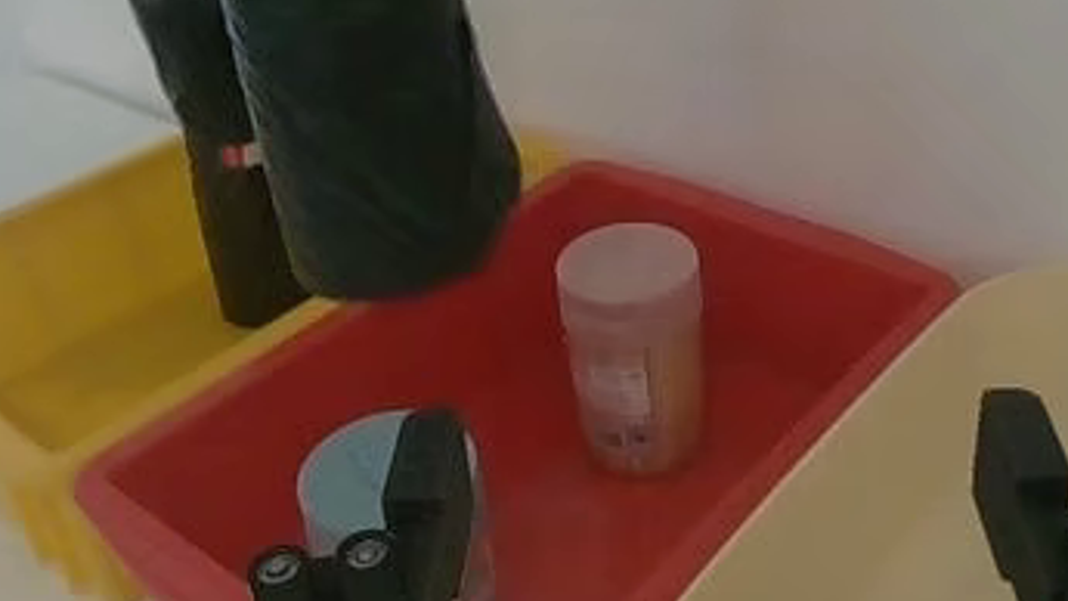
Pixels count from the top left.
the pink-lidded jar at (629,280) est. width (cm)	4.5
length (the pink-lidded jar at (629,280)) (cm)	8.9
